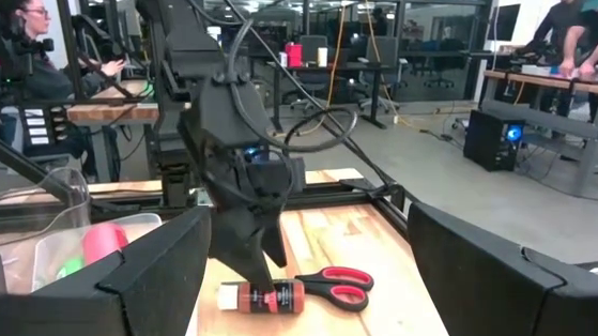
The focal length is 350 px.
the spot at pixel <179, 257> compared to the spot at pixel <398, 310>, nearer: The spot at pixel <179, 257>
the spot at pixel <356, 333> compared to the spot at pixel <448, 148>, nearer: The spot at pixel <356, 333>
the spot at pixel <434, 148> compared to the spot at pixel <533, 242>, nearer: The spot at pixel <533, 242>
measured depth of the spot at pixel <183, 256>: 3.2 inches
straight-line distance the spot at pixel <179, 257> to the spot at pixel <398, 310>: 16.0 inches
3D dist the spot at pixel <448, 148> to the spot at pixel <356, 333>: 156.4 inches
